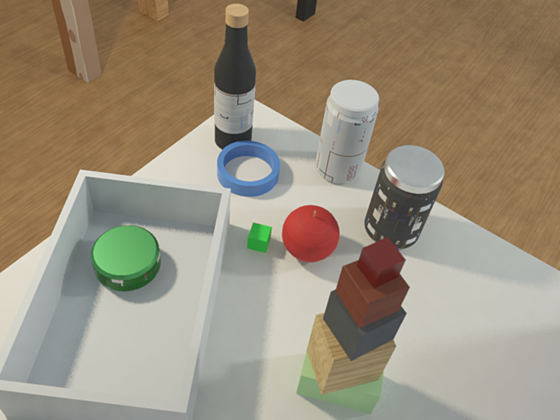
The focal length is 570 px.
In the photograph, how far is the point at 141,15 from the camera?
7.829ft

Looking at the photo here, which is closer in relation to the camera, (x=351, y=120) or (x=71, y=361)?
(x=71, y=361)

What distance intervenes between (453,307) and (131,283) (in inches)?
16.49

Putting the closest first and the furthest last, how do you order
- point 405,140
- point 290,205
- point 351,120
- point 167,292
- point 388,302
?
1. point 388,302
2. point 167,292
3. point 351,120
4. point 290,205
5. point 405,140

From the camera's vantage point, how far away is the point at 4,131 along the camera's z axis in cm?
188.9

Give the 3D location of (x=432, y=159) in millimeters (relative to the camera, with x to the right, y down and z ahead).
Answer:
(197, -66, 741)

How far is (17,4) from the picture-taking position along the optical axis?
236.1 centimetres

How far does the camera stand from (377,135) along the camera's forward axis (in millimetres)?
2036

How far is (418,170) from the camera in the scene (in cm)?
72.6

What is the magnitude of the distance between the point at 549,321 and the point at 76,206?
63.5 cm

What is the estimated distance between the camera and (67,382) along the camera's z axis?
0.647m

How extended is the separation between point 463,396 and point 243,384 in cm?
26.1

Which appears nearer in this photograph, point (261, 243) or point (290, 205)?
point (261, 243)

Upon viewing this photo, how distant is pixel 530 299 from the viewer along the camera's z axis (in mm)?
777

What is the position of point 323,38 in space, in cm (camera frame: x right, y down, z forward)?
(18.0, -71.4, 239.2)

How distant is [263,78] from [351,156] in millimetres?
1428

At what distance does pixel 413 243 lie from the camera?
0.809 meters
